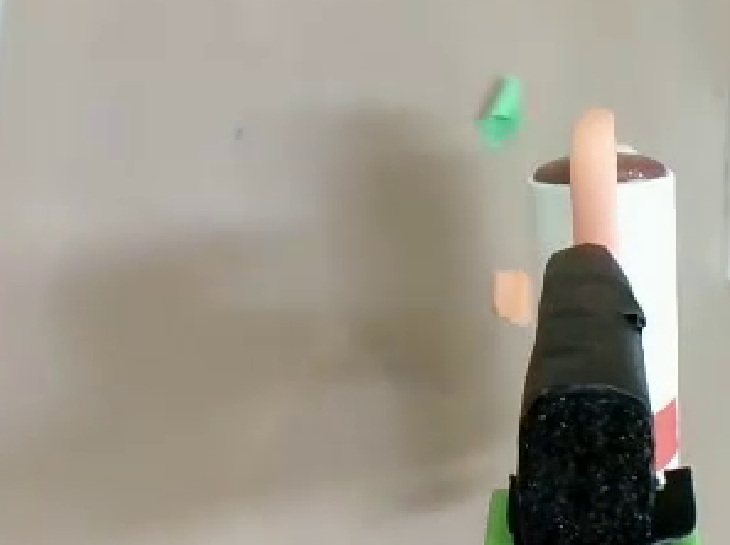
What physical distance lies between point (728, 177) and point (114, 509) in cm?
32.0

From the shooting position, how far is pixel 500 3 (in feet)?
1.06

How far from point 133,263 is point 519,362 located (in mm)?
157

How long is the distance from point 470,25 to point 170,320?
15.2 centimetres

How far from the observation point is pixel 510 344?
335 mm

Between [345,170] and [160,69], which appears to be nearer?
[160,69]

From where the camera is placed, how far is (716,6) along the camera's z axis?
0.40m

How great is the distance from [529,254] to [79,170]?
0.17 meters

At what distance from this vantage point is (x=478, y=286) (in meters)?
0.33

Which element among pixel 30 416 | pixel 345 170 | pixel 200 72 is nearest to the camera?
pixel 30 416

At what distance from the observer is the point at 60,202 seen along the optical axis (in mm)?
241

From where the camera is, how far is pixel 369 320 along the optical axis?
0.30 meters

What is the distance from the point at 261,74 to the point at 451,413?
5.41 inches

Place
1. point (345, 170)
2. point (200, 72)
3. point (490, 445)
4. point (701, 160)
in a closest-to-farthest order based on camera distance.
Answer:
point (200, 72) < point (345, 170) < point (490, 445) < point (701, 160)

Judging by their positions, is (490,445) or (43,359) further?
(490,445)

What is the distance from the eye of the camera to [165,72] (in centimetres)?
25.6

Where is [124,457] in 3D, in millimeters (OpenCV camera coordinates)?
(-72, 54, 254)

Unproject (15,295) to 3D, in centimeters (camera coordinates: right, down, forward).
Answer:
(-9.7, 0.7, 23.5)

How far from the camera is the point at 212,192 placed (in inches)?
10.49

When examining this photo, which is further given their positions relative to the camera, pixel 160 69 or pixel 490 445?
pixel 490 445

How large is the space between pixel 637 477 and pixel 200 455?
7.08 inches

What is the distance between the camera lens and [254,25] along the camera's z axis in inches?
10.64

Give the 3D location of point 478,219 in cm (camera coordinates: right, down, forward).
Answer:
(4.1, -1.9, 32.4)
